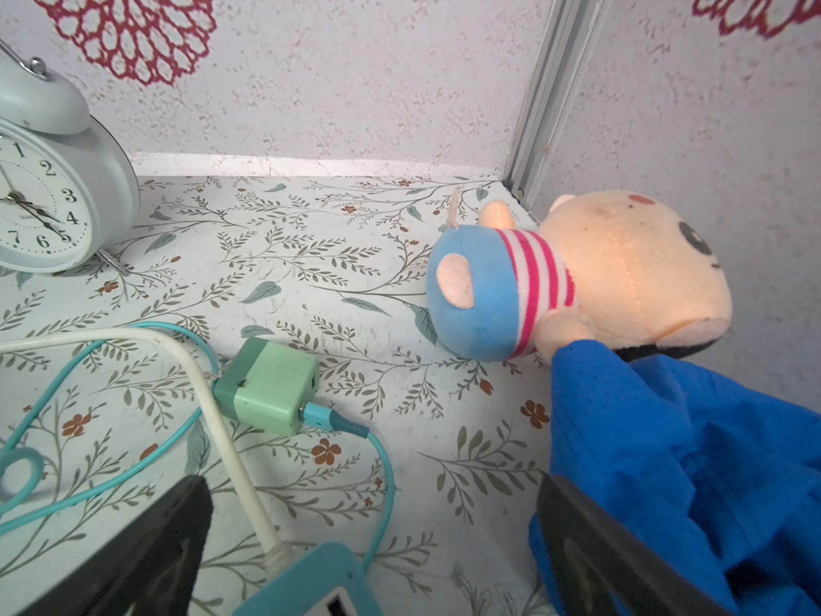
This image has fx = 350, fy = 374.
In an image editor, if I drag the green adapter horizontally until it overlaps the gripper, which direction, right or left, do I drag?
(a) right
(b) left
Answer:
(a)
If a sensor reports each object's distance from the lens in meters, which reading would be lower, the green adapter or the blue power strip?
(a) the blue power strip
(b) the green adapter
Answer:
(a)
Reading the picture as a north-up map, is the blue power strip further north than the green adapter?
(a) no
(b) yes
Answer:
(a)
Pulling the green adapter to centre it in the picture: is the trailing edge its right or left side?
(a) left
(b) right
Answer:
(a)
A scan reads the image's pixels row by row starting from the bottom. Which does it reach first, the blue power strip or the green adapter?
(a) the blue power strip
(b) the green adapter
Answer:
(a)
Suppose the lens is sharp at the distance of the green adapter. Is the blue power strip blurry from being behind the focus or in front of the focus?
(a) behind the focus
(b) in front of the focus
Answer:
(b)
